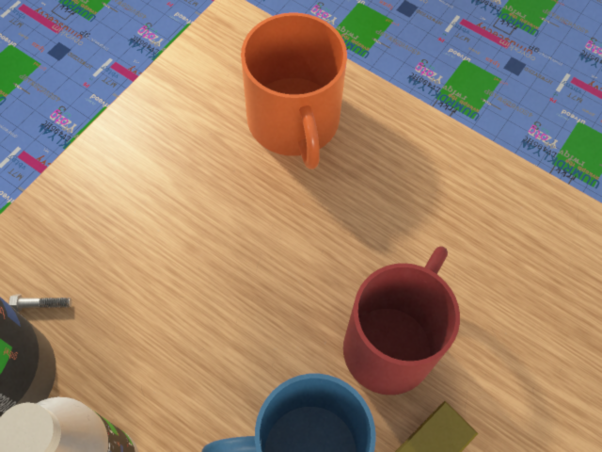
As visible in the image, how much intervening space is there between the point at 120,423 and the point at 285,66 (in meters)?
0.334

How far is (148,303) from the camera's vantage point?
0.548 meters

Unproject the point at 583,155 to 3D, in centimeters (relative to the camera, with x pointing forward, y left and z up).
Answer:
(143.9, -59.4, 14.7)

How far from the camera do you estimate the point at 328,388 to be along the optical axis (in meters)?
0.445

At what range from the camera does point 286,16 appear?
0.564 meters

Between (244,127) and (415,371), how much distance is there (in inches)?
11.01

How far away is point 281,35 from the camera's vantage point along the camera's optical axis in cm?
58.3

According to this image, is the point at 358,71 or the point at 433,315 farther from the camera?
the point at 358,71

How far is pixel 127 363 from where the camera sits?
52.7 centimetres

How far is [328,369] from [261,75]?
0.266 meters

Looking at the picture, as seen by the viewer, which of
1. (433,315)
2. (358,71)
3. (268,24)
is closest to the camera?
(433,315)

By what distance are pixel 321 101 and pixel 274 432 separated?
25.6 centimetres

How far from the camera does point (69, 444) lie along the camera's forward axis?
1.215ft

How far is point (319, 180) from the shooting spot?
1.962 feet

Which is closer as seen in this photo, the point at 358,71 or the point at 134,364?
the point at 134,364

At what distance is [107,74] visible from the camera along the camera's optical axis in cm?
150.5

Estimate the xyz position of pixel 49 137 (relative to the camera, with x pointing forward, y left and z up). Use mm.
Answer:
(1436, 527, 186)

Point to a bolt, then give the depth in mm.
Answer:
(38, 302), 536 mm
